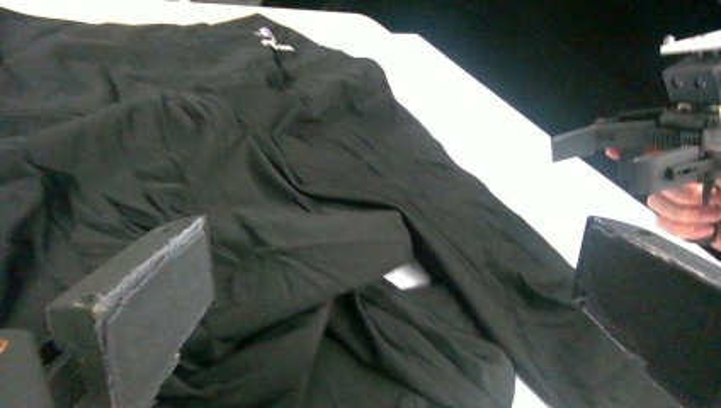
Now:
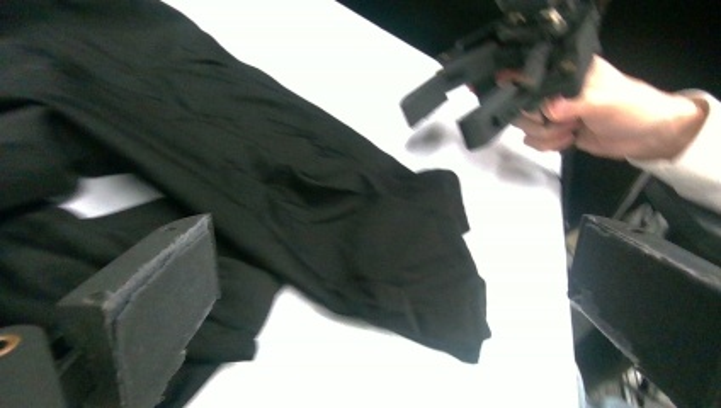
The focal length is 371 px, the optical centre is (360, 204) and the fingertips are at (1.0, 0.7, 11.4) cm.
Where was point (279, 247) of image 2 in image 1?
[520, 343]
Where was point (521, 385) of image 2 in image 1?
out of view
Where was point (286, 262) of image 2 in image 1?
[524, 357]
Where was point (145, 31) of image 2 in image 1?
[396, 132]
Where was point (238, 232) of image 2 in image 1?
[495, 323]
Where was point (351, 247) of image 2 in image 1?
[564, 354]
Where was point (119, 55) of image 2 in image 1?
[384, 153]
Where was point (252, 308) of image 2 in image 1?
[505, 389]
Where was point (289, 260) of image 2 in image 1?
[525, 356]
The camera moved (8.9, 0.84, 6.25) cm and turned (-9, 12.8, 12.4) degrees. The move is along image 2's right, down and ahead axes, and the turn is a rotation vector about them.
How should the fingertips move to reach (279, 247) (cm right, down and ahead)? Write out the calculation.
Match in image 1: (520, 343)
Lens distortion: small
Without the rotation = (520, 343) rotated by (9, -12.8, -12.4) degrees = (442, 248)
Shift in x = 442 − 279 = 163 px
Pixels from centre = 442 − 360 = 82 px
Depth = (focal length × move right − pixels from centre × move ahead) ÷ shift = (371 × 8.9 − 82 × 6.25) ÷ 163 = (3301.9 − 512.5) ÷ 163 = 2789.4 ÷ 163 = 17.1 cm
Right of the camera = (x − centre x) × depth ÷ focal length = (279 − 360) × 17.1 ÷ 371 = -3.7 cm
Down from the camera = (y − centre y) × depth ÷ focal length = (247 − 204) × 17.1 ÷ 371 = 2.0 cm
From the fingertips = (right, down, depth) − fingertips = (-3.7, 2.0, 17.1) − (1.0, 0.7, 11.4) = (-4.7, 1.3, 5.7) cm
Would the fingertips close on that exact spot? no
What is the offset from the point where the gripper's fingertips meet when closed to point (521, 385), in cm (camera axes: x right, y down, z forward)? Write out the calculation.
Match in image 1: out of view, so can't triangulate
Depth by eye ≈ 18.2 cm
Right of the camera ≈ 8.0 cm
Down from the camera ≈ 9.0 cm
From the fingertips = (right, down, depth) − fingertips = (8.0, 9.0, 18.2) − (1.0, 0.7, 11.4) = (7.0, 8.3, 6.8) cm
Would the fingertips close on that exact spot? no
